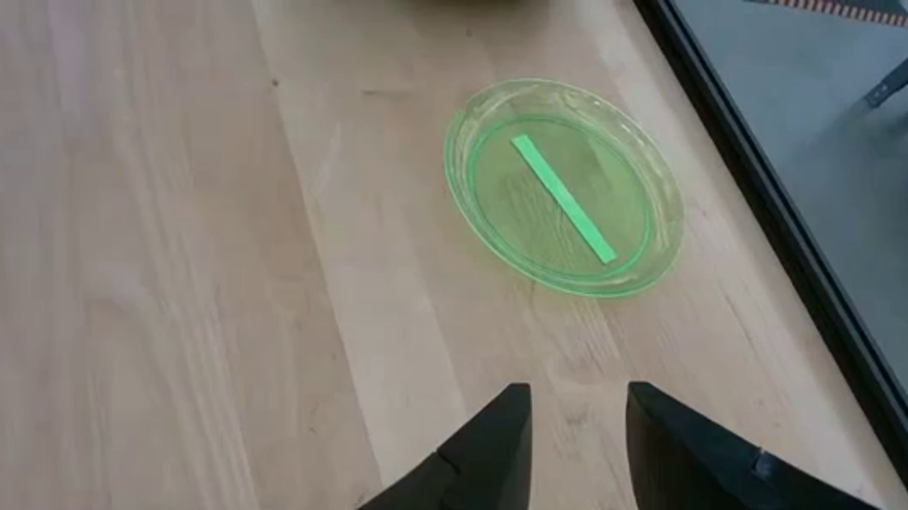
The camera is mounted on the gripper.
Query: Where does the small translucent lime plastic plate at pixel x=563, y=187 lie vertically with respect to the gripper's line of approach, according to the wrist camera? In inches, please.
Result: Up: 0.3 inches
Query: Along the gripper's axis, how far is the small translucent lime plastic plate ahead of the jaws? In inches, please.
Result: 9.9 inches
